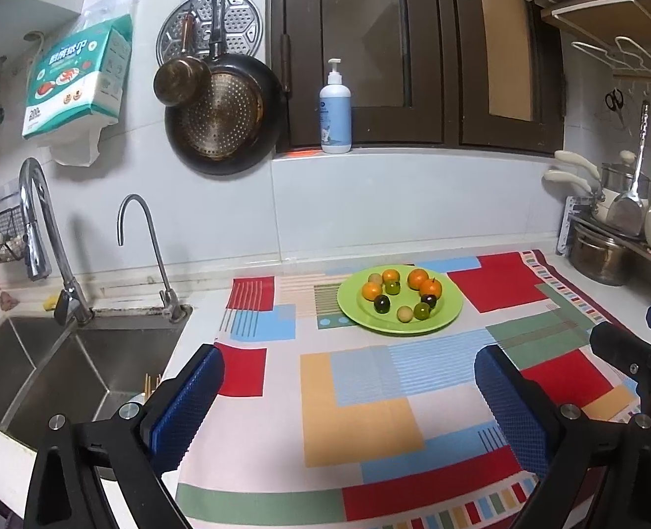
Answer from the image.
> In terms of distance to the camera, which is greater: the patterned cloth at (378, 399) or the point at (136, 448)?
The patterned cloth at (378, 399)
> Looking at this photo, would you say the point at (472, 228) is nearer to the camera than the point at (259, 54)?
No
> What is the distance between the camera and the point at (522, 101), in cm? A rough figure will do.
56 centimetres
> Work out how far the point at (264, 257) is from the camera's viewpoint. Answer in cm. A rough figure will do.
61 centimetres
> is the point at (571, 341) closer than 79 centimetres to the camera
Yes
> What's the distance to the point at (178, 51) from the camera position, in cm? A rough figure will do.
41 centimetres
